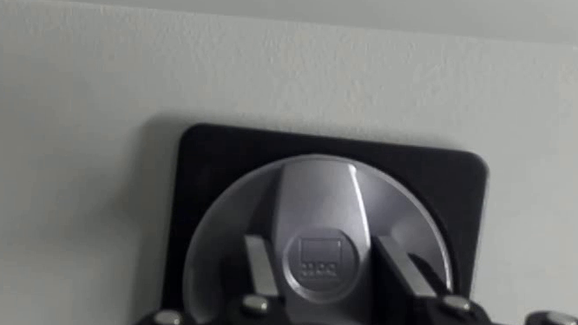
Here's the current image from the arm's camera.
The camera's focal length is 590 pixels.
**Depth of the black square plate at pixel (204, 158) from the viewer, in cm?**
21.2

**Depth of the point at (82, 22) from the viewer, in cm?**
21.0

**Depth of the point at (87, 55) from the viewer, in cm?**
21.1

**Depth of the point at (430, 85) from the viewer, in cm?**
23.2

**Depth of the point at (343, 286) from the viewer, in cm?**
17.6

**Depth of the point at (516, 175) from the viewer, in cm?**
23.7

